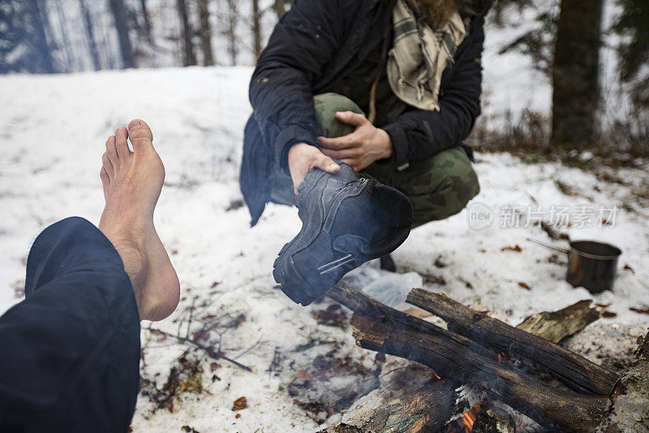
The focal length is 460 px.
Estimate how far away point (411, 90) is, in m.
0.93
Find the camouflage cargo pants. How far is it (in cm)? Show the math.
Position in the image: (415, 181)
Endpoints: (276, 175), (475, 194)
Span in the image = sqrt((475 - 276)^2 + (194 - 175)^2) = 200 px
True span: about 45.0 cm
Depth = focal length * true span / span in the image = 460 * 45.0 / 200 = 103.5 cm
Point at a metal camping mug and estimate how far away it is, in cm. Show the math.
Position in the image: (589, 263)
Endpoints: (527, 238), (614, 274)
Span in the image = sqrt((614 - 527)^2 + (274 - 238)^2) = 94 px
True span: about 21.7 cm
Depth = focal length * true span / span in the image = 460 * 21.7 / 94 = 106.2 cm
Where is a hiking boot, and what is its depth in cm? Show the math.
Position in the image: (339, 231)
Endpoints: (282, 285), (386, 186)
Span in the image = sqrt((386 - 282)^2 + (285 - 186)^2) = 144 px
True span: about 18.3 cm
Depth = focal length * true span / span in the image = 460 * 18.3 / 144 = 58.5 cm
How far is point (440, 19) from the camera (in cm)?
91.1
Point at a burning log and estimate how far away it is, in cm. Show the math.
Position in the image: (466, 363)
Endpoints: (327, 292), (597, 422)
Span in the image = sqrt((597 - 327)^2 + (422 - 292)^2) = 300 px
True span: about 42.8 cm
Depth = focal length * true span / span in the image = 460 * 42.8 / 300 = 65.6 cm
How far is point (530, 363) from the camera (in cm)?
70.2
